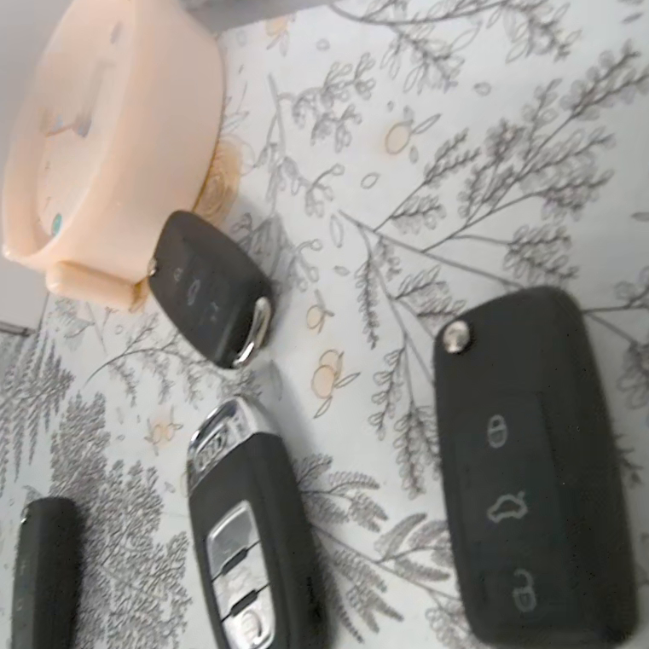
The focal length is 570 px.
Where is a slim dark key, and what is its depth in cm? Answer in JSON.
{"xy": [45, 577], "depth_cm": 22.7}
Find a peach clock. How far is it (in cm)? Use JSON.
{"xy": [111, 125], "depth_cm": 21.1}
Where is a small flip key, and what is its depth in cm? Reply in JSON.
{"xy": [210, 286], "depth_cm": 18.6}
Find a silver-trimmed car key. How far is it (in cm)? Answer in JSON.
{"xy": [259, 561], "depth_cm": 15.1}
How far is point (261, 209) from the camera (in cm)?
20.5
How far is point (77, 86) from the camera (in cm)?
26.6
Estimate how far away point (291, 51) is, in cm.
21.2
